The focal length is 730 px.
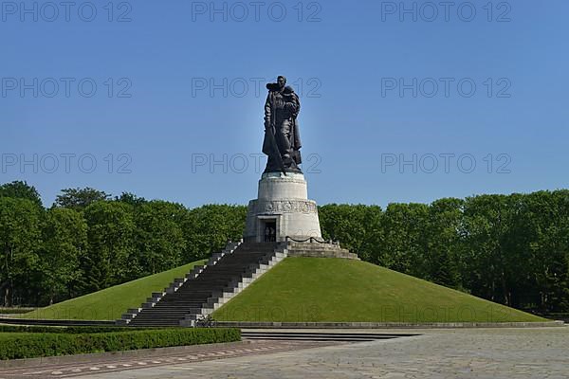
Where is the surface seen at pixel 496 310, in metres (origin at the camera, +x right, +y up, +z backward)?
(15.15, -8.65, -52.16)

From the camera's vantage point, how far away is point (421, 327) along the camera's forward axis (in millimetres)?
44938

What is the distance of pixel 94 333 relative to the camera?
83.9ft

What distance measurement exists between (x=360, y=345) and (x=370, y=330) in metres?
11.1

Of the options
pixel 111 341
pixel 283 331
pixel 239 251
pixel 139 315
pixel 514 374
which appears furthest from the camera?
pixel 239 251

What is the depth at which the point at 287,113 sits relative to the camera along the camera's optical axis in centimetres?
6388

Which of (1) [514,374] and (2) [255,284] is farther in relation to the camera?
(2) [255,284]

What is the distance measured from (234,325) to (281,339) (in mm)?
7931

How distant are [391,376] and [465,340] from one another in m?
15.2

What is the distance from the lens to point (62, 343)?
23703 millimetres

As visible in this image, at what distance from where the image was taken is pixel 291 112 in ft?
210

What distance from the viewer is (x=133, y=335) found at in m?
26.5

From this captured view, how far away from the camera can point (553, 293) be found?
7619 centimetres

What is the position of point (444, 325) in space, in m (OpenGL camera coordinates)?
(10.02, -8.53, -45.72)

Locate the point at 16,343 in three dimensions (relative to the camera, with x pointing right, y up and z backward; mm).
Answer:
(-8258, -4750, -22484)

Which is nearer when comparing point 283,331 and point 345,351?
point 345,351

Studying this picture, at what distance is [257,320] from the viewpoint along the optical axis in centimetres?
4519

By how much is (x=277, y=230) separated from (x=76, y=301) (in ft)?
56.1

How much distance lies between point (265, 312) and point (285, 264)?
10.1 m

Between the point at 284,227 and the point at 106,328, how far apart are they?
29.4m

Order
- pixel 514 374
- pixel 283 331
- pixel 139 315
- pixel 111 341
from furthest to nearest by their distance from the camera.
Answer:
pixel 139 315 > pixel 283 331 > pixel 111 341 > pixel 514 374

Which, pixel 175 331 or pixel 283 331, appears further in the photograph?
pixel 283 331

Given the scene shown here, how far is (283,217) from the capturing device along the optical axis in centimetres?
6116
